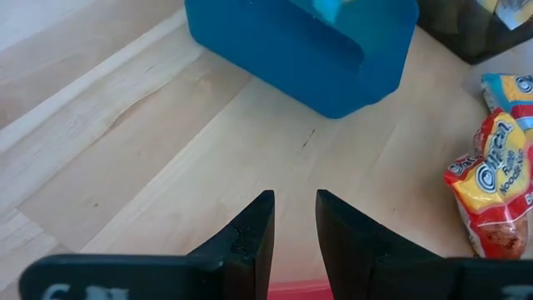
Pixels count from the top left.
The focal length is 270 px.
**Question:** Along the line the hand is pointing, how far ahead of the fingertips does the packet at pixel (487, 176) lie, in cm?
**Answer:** 10.6 centimeters

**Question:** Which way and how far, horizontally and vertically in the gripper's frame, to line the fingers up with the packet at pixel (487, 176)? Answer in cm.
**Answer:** 17.1 centimeters right, 3.9 centimeters down

